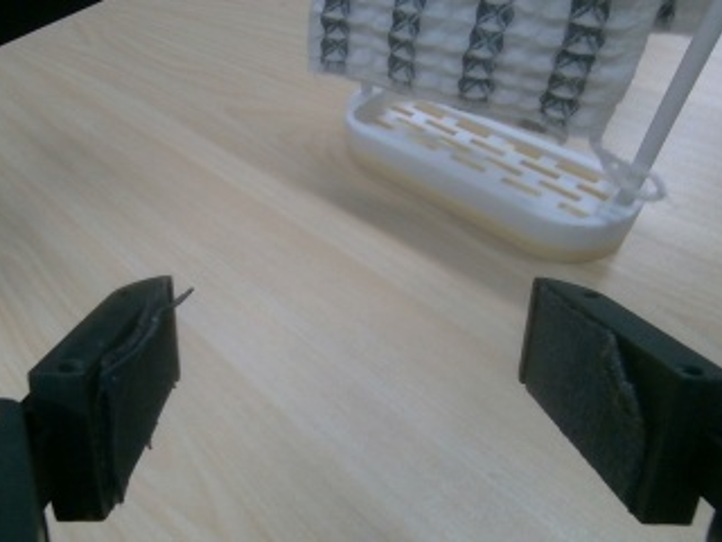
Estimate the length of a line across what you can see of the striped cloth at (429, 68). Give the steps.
Actual size ≈ 13.8 cm
Endpoints: (312, 68), (635, 68)
Size in the image = 635 − 312 = 323 px
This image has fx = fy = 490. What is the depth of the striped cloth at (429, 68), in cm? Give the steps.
Depth = focal length × actual size ÷ size in the image = 490 × 13.8 ÷ 323 = 20.9 cm
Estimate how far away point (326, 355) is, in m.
0.215
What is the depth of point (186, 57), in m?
0.412
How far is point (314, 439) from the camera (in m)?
0.192
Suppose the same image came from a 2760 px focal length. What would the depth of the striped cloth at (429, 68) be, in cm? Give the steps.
Depth = focal length × actual size ÷ size in the image = 2760 × 13.8 ÷ 323 = 117.9 cm
